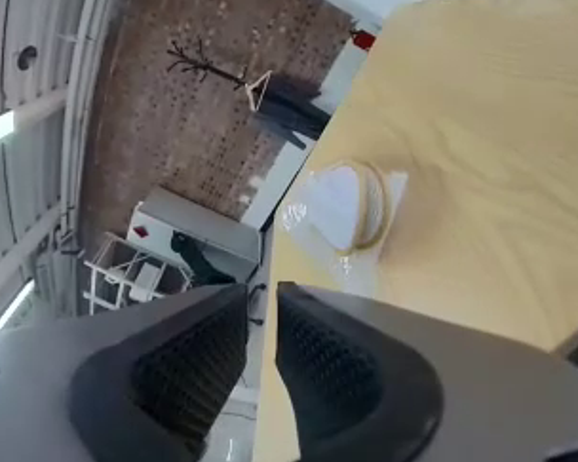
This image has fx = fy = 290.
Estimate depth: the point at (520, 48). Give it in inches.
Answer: 7.4in.
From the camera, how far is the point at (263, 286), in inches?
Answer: Roughly 115.4in from the viewpoint.
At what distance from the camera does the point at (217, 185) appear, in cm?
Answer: It's 328.1cm away.
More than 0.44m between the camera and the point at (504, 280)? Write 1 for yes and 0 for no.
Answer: 0
